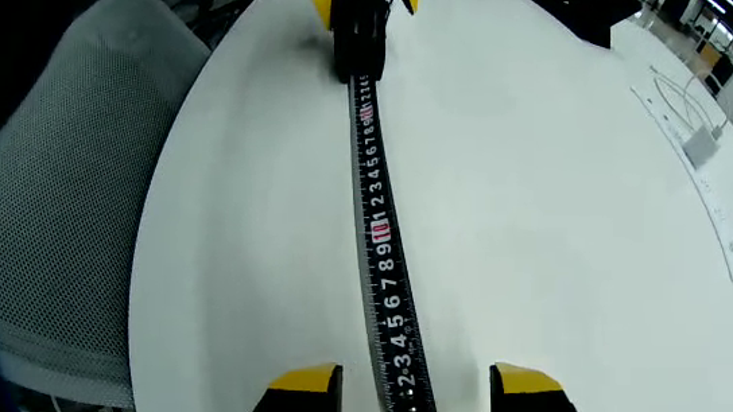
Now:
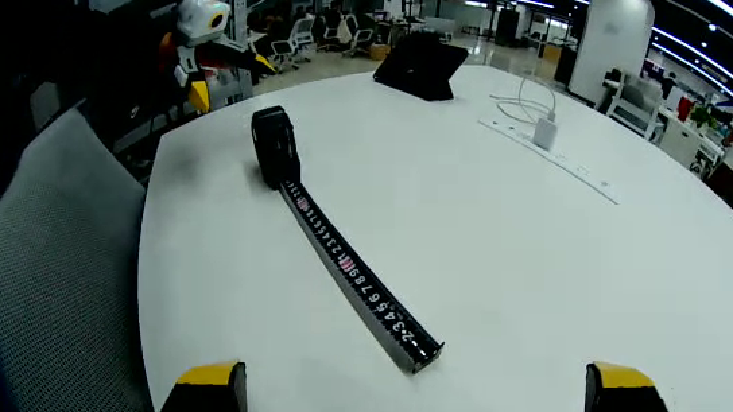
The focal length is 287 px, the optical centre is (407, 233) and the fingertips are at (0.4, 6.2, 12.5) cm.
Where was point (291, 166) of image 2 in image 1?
[373, 56]
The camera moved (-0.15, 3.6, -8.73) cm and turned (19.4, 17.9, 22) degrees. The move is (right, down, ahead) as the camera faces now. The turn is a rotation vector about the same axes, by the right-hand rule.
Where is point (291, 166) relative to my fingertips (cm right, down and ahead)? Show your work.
Same point in image 1: (373, 56)
Lens distortion: large, but it has little effect on this depth
Without the rotation = (373, 56) rotated by (-19.4, -17.9, -22) degrees = (240, 198)
Parallax in x = 240 − 291 = -51 px
Pixels from centre = 240 − 407 = -167 px
Depth = (focal length × move right − pixels from centre × move ahead) / parallax = (287 × (-0.15) − (-167) × (-8.73)) / (-51) = (-43.05 − 1457.91) / (-51) = -1500.96 / (-51) = 29.4 cm
Right of the camera ≈ -12.8 cm
Down from the camera ≈ -7.5 cm
From the fingertips = (right, down, depth) − fingertips = (-12.8, -7.5, 29.4) − (0.4, 6.2, 12.5) = (-13.2, -13.7, 16.9) cm
Between the fingers? no
